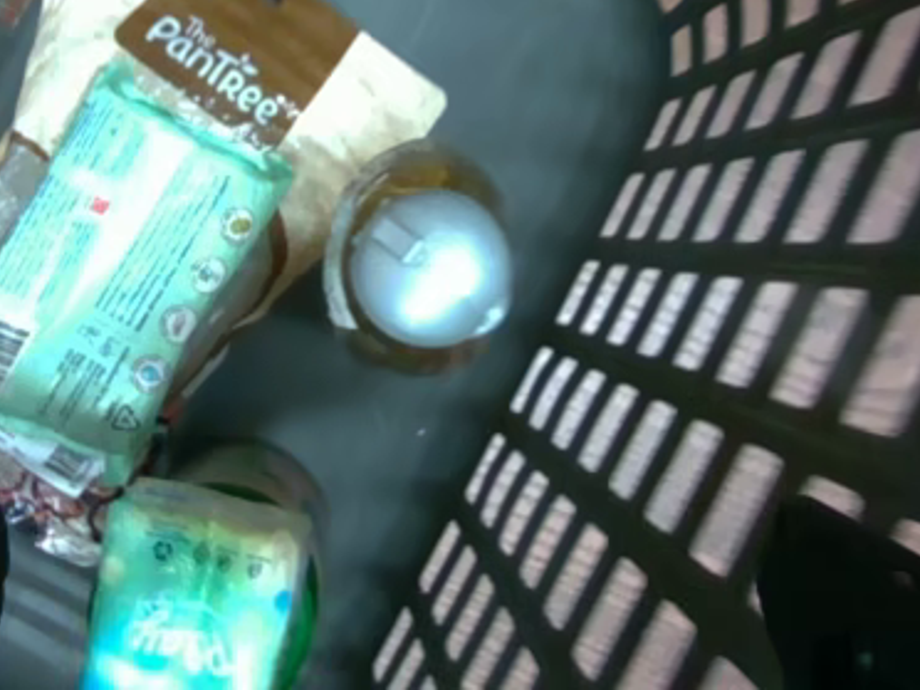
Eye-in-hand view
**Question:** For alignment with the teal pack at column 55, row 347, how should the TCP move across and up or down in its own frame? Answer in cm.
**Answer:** The sideways and vertical offset from the gripper's axis to the teal pack at column 55, row 347 is 10.4 cm left and 7.3 cm down.

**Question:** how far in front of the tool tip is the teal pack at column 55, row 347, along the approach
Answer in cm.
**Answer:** Measured along the approach axis, the fingertips are short of the teal pack at column 55, row 347 by 15.0 cm.

